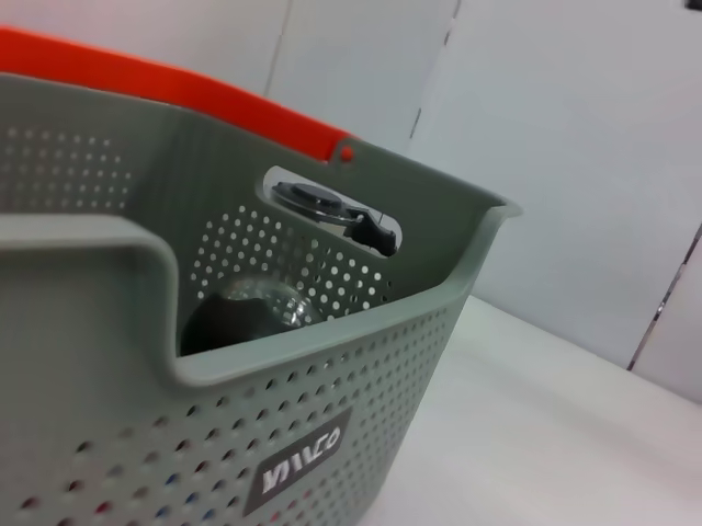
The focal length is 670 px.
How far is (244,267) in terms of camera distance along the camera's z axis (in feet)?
1.50

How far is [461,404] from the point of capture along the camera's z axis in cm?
57.2

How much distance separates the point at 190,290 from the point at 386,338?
25.5cm

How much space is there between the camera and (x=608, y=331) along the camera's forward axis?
0.84 metres

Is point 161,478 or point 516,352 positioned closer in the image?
point 161,478

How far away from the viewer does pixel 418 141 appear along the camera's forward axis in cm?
95.4

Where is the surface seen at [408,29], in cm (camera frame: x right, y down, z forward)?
(8.1, -30.0, 84.4)

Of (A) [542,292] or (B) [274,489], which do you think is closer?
(B) [274,489]

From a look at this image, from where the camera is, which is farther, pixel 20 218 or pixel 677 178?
pixel 677 178

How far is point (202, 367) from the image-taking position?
0.506ft

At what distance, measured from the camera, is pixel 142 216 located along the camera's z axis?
0.46 metres

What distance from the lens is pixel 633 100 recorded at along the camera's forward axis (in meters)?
0.81

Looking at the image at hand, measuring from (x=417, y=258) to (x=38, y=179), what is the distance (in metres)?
0.23

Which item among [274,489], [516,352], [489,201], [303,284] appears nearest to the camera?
[274,489]

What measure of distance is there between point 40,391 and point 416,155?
0.87 m

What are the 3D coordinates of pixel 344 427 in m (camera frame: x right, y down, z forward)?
(0.000, 0.062, 0.257)

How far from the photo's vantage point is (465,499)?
0.44 meters

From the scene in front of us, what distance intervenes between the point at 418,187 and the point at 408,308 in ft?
0.53

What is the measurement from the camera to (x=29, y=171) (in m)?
0.38

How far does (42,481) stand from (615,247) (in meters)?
0.80

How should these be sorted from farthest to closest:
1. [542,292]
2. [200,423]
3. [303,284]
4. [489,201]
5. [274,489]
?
[542,292], [303,284], [489,201], [274,489], [200,423]

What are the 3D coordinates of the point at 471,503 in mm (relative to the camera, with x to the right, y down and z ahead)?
(82, 153, 436)

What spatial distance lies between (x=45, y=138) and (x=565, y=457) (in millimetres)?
445
